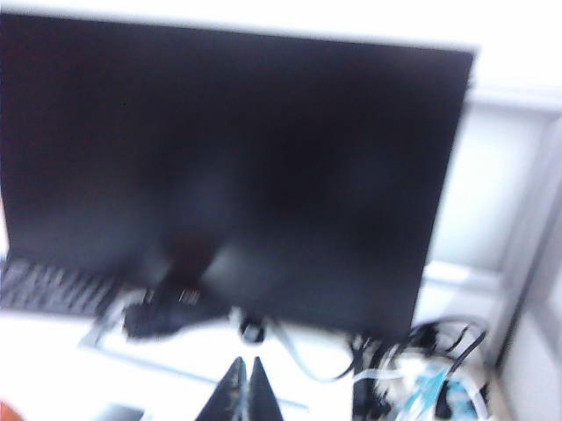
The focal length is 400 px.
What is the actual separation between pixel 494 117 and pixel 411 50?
258 mm

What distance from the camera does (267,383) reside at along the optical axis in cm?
8.3

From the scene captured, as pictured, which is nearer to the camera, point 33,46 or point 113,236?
point 33,46

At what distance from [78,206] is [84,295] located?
0.167 metres

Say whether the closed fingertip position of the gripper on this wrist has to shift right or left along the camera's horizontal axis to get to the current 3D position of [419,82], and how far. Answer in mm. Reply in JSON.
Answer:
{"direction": "right", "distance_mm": 131}

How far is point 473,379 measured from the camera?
60.2 centimetres

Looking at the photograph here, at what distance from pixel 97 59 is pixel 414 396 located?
54.9 cm

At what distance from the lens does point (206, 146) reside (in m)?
0.435

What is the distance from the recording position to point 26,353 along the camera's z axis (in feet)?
1.681

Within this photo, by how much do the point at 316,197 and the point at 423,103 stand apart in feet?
0.461

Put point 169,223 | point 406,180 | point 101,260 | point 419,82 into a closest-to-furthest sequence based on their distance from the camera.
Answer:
point 419,82
point 406,180
point 169,223
point 101,260

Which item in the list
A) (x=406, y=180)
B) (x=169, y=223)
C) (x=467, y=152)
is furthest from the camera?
(x=467, y=152)

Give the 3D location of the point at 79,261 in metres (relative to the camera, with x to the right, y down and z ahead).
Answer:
(-0.275, 0.070, 0.534)

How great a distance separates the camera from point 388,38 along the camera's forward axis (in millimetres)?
363

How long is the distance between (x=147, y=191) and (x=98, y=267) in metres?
0.142

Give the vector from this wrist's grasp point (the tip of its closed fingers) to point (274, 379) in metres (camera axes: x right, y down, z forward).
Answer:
(-0.006, 0.182, 0.419)

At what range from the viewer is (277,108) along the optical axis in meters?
0.404

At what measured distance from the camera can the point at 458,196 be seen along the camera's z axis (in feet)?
1.961

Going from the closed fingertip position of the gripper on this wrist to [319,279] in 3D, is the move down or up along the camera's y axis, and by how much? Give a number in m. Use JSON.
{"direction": "down", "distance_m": 0.045}

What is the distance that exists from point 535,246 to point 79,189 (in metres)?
0.617

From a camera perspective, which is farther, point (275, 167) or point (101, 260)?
point (101, 260)

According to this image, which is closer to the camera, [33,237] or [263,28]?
[263,28]

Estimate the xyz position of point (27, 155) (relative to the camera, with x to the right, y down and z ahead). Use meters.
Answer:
(-0.315, -0.065, 0.488)

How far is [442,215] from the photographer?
2.011ft

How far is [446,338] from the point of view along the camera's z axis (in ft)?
2.070

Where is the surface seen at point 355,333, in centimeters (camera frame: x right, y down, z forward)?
(8.4, 15.1, 48.6)

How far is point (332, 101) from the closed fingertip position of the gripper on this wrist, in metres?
0.332
